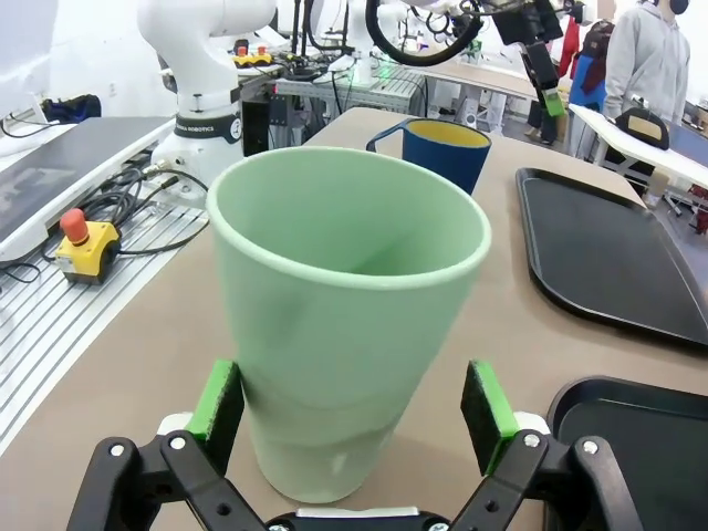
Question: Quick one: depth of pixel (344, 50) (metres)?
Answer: 1.463 m

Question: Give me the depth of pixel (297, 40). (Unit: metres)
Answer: 1.807 m

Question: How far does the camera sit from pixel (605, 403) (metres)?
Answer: 0.251 m

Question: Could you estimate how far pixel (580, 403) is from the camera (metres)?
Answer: 0.251 m

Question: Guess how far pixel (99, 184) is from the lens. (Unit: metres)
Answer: 0.653 m

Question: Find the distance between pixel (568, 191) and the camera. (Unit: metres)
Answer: 0.554 m

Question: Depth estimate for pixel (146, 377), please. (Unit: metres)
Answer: 0.248 m

